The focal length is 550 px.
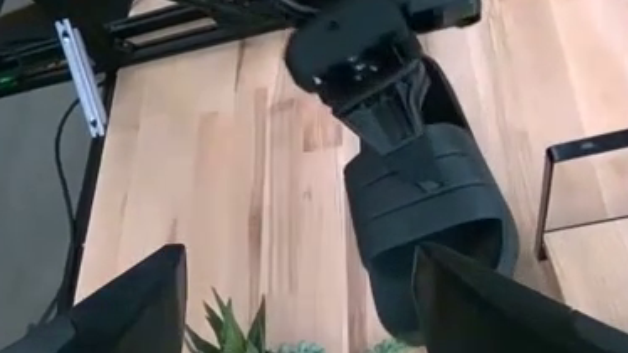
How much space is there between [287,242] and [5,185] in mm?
1763

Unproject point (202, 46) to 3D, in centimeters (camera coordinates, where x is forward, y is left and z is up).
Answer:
(71.2, 15.0, 17.4)

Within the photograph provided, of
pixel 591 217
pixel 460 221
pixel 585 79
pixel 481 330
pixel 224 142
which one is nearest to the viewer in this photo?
pixel 481 330

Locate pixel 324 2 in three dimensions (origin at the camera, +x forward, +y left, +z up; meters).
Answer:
(0.335, -0.006, 0.107)

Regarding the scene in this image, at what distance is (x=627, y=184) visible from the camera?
1.604ft

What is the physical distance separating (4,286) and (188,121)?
56.30 inches

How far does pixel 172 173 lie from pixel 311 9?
0.36 metres

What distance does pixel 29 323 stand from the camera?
5.300ft

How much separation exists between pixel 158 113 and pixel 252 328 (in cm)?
35.0

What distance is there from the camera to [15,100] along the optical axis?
2.12 m

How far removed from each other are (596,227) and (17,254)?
5.946 ft

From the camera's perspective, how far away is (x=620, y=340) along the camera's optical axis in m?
0.07

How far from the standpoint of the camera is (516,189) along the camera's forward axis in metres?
0.51

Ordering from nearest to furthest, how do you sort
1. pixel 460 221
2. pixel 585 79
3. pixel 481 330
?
pixel 481 330 → pixel 460 221 → pixel 585 79

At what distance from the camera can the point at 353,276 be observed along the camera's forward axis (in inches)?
20.48

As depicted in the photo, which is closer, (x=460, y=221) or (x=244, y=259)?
(x=460, y=221)

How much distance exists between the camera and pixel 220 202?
600mm

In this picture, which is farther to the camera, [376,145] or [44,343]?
[376,145]

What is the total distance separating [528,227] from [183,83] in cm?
44.1

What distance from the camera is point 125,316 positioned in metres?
0.07

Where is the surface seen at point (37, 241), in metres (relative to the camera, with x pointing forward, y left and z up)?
(1.753, 0.939, -0.220)

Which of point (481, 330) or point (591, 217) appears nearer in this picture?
point (481, 330)

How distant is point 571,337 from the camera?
0.07 metres
